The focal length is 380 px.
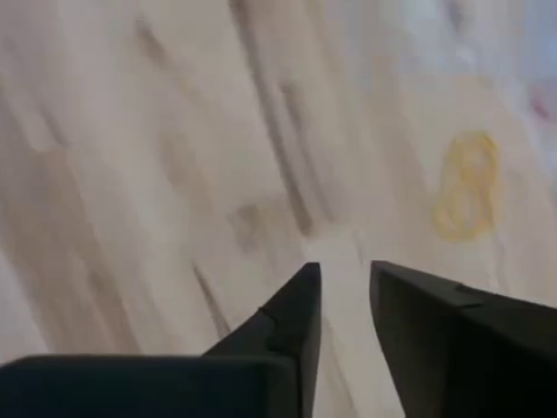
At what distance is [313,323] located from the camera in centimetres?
8.3

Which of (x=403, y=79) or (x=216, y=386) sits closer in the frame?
(x=216, y=386)

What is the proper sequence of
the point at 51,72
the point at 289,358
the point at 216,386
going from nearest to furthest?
the point at 216,386 < the point at 289,358 < the point at 51,72

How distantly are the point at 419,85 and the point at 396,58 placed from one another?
0.90 inches

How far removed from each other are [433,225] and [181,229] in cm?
16.6

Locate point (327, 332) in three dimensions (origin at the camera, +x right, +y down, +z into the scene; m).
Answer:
(0.034, 0.084, 0.253)

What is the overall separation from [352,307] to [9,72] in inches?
9.86

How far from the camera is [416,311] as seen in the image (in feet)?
0.234

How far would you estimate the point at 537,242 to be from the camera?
0.835 ft

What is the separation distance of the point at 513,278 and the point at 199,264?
22.0 cm

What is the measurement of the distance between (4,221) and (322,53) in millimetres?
216

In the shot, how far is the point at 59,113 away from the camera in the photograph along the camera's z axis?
230 millimetres

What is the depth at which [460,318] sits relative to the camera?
6.9 centimetres

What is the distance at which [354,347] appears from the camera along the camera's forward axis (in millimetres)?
256

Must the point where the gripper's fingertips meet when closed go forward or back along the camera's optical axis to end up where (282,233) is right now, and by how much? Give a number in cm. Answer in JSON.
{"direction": "forward", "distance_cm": 13.7}

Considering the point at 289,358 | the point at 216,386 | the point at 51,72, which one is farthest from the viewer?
the point at 51,72

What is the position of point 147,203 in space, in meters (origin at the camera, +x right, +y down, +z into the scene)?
(-0.080, -0.003, 0.238)

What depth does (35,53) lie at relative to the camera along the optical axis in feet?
0.739

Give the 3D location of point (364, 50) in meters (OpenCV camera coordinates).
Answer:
(0.055, -0.100, 0.234)

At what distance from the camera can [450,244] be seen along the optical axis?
0.251m

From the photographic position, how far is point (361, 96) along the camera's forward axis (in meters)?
0.237

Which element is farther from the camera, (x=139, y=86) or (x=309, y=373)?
(x=139, y=86)

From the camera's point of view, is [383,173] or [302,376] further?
[383,173]

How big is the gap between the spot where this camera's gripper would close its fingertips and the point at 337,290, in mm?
149

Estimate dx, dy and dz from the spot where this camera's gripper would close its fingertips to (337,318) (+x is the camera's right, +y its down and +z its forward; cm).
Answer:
(2.1, 5.6, 14.5)

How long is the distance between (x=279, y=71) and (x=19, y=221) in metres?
0.180

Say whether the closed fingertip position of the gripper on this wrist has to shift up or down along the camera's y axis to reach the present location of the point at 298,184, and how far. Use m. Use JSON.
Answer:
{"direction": "up", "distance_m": 0.035}
